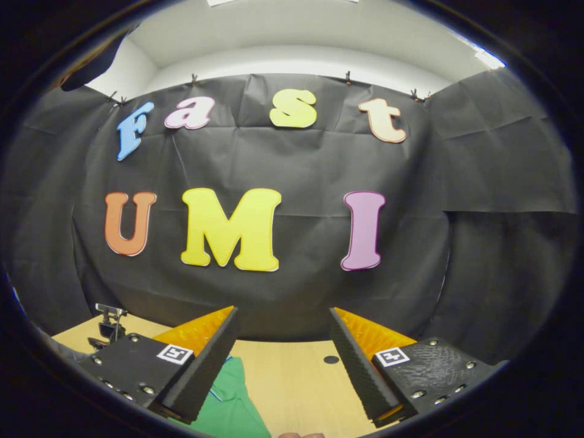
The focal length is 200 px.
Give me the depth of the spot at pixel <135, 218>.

60.5 cm

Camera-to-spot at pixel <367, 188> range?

66.6 cm

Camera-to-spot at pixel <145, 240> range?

59.9 cm

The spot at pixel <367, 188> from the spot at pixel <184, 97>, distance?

99.2 cm

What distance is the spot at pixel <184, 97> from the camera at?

68.5 cm

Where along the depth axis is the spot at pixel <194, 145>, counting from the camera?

65.8 cm

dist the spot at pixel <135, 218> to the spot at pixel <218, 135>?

51.2 cm

